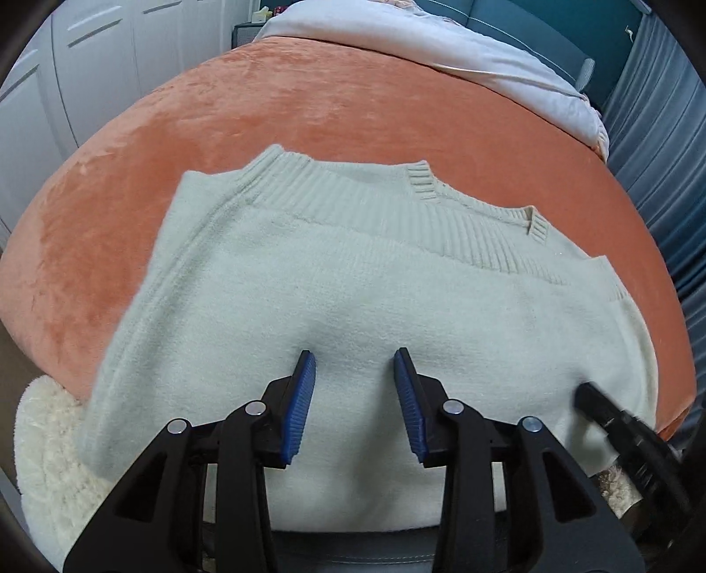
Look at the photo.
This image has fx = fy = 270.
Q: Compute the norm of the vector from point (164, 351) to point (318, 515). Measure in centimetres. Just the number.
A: 10.3
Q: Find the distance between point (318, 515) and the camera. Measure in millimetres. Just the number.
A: 84
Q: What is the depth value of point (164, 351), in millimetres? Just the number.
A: 104
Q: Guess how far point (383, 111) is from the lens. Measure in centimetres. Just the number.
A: 34.0
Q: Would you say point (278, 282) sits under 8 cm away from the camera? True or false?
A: False
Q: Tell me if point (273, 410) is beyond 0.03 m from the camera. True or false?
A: True
